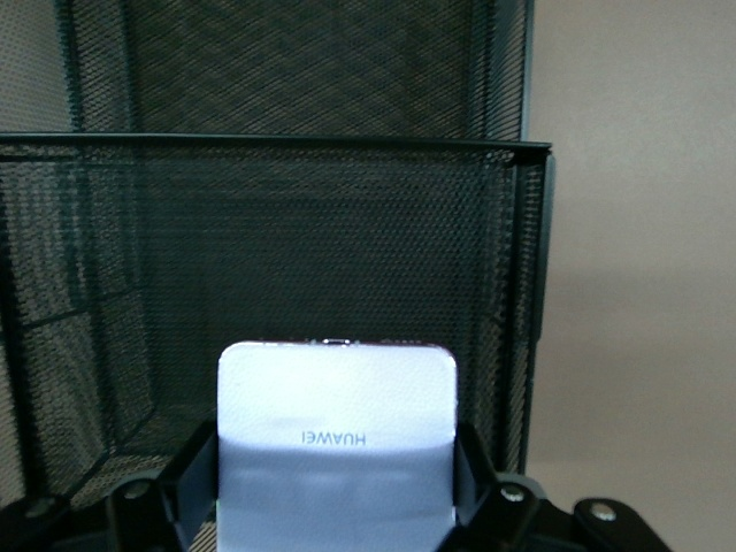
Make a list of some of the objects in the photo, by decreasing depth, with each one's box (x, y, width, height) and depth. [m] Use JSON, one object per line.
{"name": "black mesh basket", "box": [0, 135, 551, 373], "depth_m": 0.318}
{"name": "black mesh basket", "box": [0, 0, 532, 140], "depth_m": 0.313}

